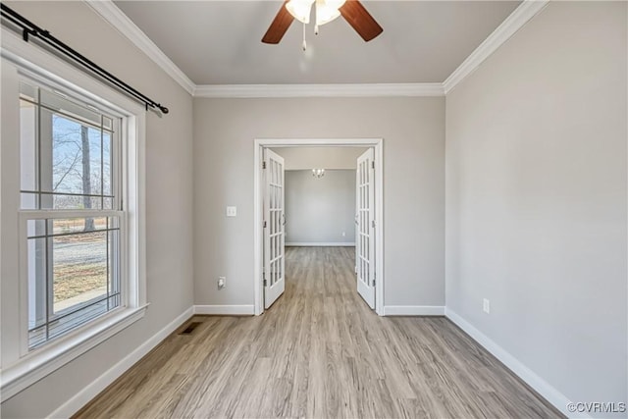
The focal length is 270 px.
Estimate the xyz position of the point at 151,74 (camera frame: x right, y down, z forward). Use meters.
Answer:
(-1.40, -1.17, 2.32)

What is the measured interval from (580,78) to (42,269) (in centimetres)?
316

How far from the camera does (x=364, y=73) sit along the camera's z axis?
2721 mm

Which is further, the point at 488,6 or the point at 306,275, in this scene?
the point at 306,275

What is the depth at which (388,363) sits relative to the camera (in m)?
2.11

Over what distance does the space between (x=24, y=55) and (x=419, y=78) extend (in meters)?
3.06

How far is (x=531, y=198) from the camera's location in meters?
1.83

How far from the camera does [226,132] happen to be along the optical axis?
3082 millimetres

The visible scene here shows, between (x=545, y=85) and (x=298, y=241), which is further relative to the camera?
(x=298, y=241)

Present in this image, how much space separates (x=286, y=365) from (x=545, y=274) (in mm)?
1912

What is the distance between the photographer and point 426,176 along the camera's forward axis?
120 inches

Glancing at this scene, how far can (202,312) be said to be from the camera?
121 inches

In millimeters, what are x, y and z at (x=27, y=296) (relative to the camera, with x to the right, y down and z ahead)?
(-1458, 445, 1370)

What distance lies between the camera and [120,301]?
2061 mm

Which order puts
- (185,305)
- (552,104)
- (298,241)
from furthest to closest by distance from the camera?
(298,241) → (185,305) → (552,104)

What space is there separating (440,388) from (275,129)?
2791 mm

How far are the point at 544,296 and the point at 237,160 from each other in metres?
2.94

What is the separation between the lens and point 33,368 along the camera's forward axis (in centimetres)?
132

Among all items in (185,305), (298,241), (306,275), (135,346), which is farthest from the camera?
(298,241)

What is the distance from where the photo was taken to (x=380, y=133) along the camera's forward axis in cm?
306

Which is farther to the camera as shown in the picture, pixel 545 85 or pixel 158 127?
pixel 158 127

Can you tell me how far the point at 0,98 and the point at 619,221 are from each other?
299 cm

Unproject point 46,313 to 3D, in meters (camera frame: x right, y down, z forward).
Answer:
(-1.50, 0.58, 1.51)
